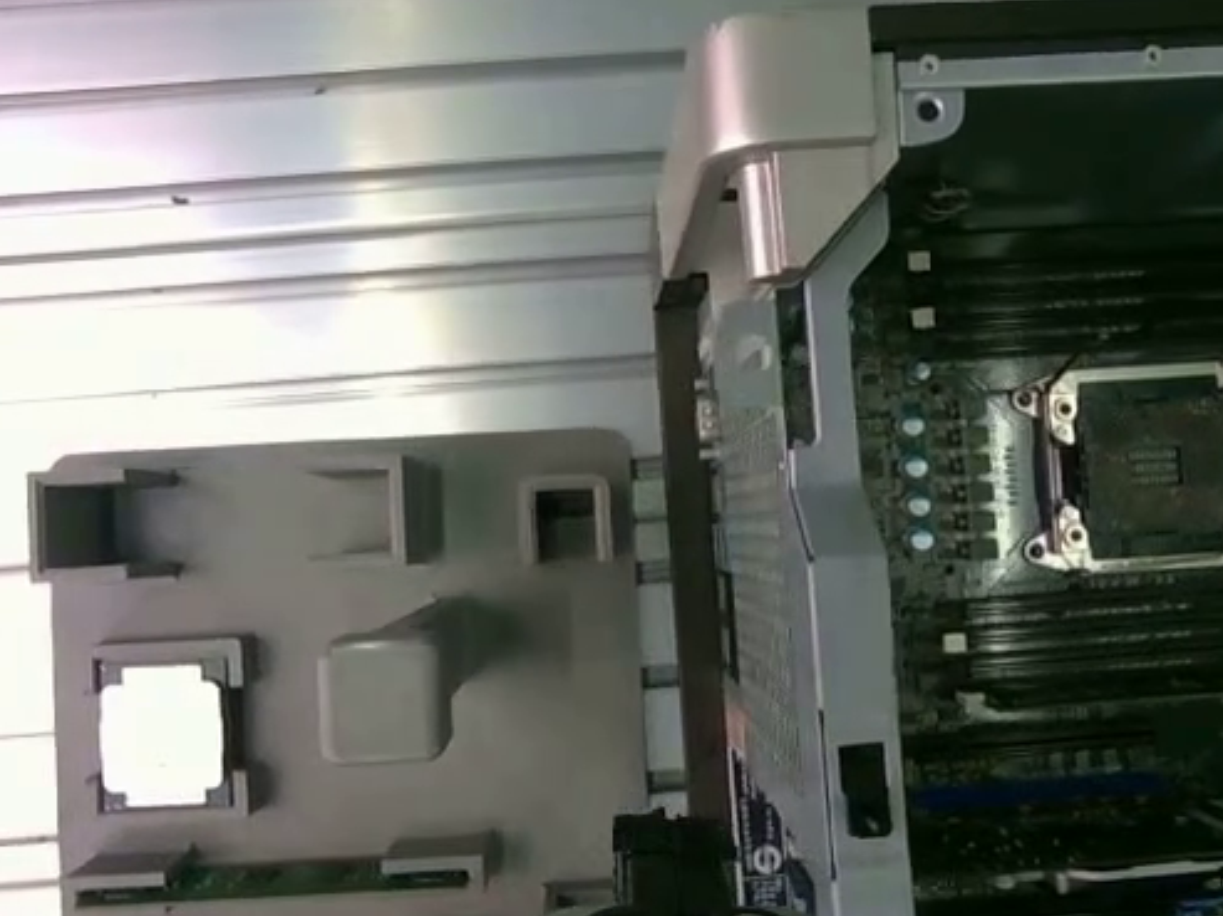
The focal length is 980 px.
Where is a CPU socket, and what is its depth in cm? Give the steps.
Position in the image: (1167, 475)
Edges: (1152, 366), (1169, 569)
Apparent size = sqrt((1169 - 1152)^2 + (569 - 366)^2) = 204 px
Real size ≈ 7.5 cm
Distance = focal length * real size / apparent size = 980 * 7.5 / 204 = 36.0 cm
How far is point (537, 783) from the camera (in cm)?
36.5
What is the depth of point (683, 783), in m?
0.372
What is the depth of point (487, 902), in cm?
36.2
